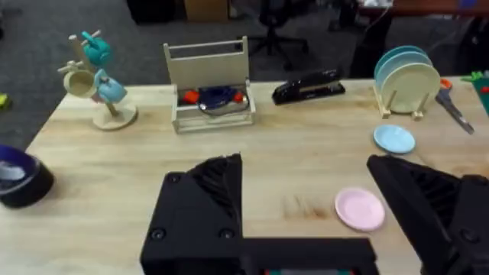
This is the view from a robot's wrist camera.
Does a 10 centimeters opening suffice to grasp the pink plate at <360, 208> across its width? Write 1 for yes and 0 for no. 1
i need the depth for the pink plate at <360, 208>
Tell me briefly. The pink plate at <360, 208> sits about 48 centimeters away.
